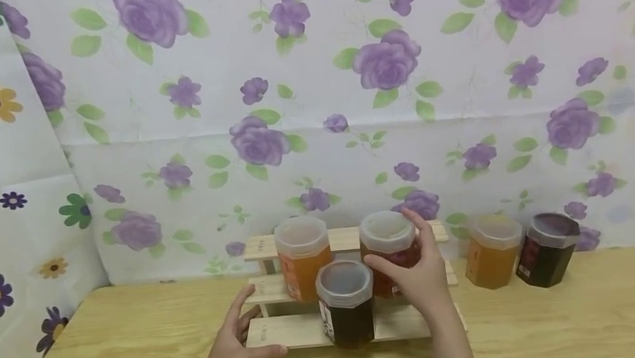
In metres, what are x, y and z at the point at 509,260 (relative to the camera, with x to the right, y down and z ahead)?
(0.298, 0.140, 0.583)

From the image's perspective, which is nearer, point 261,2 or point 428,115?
point 261,2

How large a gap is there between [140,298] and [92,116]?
350 millimetres

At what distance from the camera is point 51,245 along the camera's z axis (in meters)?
0.61

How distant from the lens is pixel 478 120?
0.56m

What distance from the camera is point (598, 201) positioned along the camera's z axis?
0.62 metres

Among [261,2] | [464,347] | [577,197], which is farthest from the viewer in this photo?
[577,197]

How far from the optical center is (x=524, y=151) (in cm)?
57.8

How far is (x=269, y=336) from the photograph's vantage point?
52.7cm

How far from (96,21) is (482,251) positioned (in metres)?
0.61

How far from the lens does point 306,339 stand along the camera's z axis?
514mm

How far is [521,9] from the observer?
484 mm

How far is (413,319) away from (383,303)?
0.05m

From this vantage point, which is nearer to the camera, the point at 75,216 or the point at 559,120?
the point at 559,120

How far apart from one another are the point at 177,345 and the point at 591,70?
0.73 meters

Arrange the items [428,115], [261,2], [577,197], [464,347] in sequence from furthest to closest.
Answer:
[577,197]
[428,115]
[261,2]
[464,347]

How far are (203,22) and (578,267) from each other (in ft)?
2.30

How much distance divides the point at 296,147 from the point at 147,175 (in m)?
0.23

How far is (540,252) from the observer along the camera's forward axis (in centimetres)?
56.4

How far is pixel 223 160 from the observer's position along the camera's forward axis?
58.5 centimetres

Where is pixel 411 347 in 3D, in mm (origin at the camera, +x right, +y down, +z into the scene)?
(132, 264, 525)

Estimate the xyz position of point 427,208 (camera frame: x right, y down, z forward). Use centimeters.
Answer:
(18.3, 5.4, 63.8)

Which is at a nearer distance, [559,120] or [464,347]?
[464,347]
